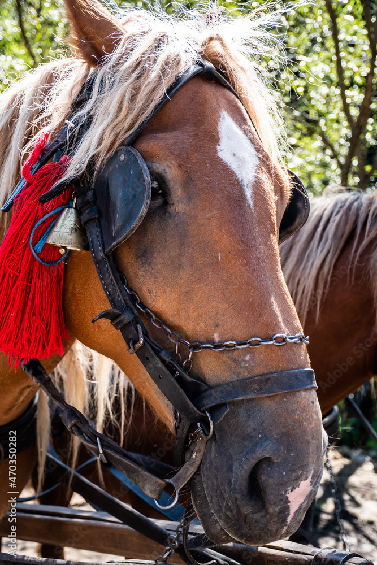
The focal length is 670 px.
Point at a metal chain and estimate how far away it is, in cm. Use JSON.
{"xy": [213, 346], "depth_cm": 80.5}
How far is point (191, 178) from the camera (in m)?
0.839
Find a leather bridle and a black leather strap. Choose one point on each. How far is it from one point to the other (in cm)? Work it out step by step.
Leather bridle: at (145, 348), depth: about 83.4 cm
Black leather strap: at (130, 328), depth: about 83.9 cm
Difference across the image: about 3.2 cm
Depth difference = 83.9 - 83.4 = 0.5 cm
Total distance = sqrt(difference across the image^2 + depth difference^2) = sqrt(3.2^2 + 0.5^2) = 3.2 cm
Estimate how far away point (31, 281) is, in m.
0.899
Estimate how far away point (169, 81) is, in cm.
87.9
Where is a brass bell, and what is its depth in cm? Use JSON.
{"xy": [69, 231], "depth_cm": 87.0}
